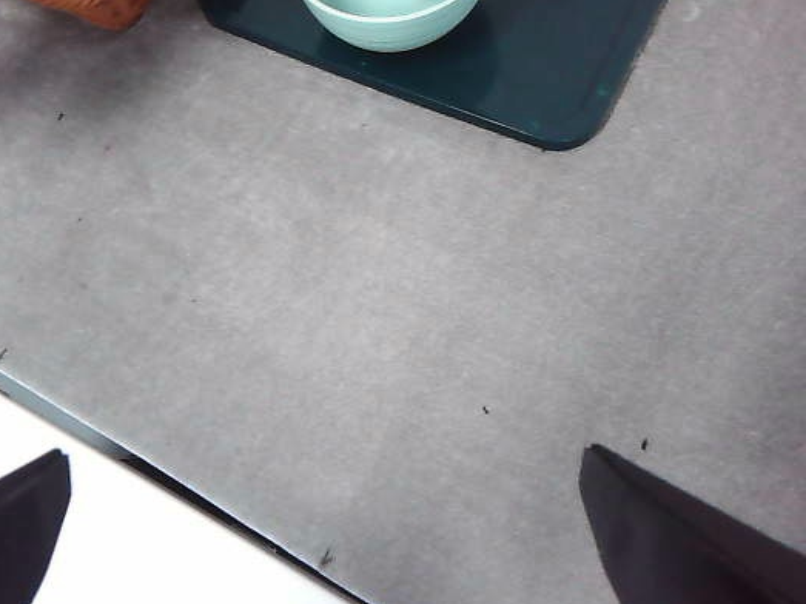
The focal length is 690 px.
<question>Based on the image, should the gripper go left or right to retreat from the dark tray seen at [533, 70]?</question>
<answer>left</answer>
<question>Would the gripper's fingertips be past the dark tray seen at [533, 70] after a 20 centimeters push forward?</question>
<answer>no</answer>
